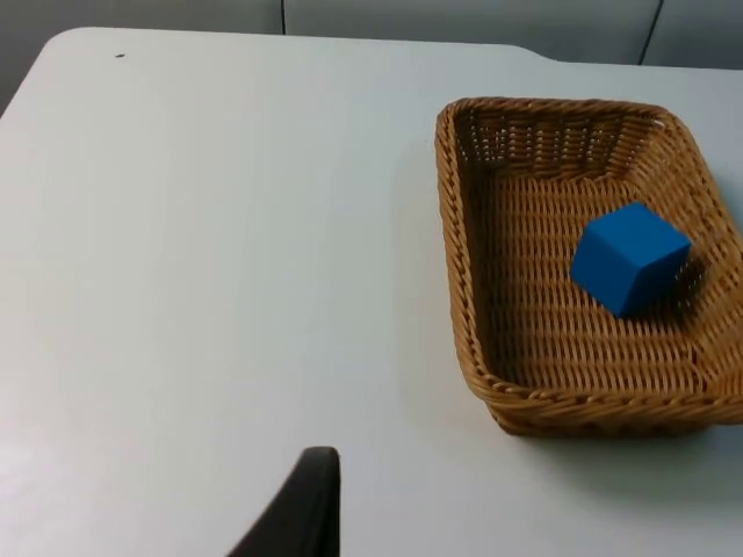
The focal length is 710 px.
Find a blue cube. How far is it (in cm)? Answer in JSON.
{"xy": [629, 258], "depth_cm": 47.2}
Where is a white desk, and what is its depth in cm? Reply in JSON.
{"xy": [210, 257], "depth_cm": 54.6}
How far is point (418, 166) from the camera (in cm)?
62.8
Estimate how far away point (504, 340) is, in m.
0.492
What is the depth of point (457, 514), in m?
0.417
